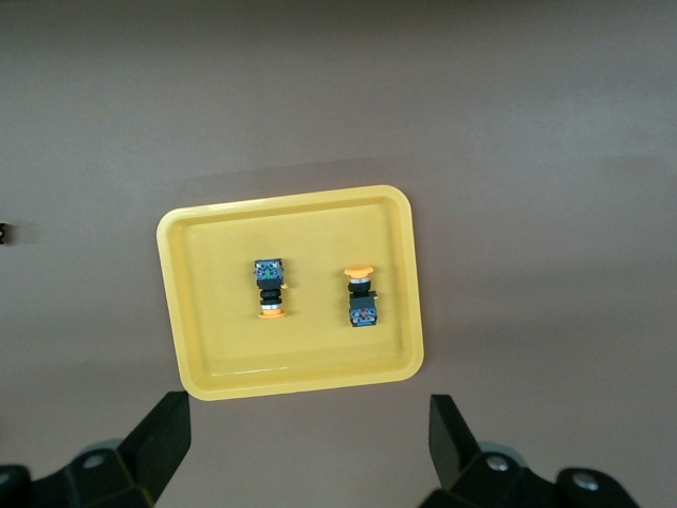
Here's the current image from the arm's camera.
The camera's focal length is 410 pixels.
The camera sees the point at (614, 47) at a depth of 53.3cm.
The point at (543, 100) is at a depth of 54.1cm.
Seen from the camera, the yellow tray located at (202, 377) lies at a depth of 57.6cm.
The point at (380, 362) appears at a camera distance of 58.1cm.
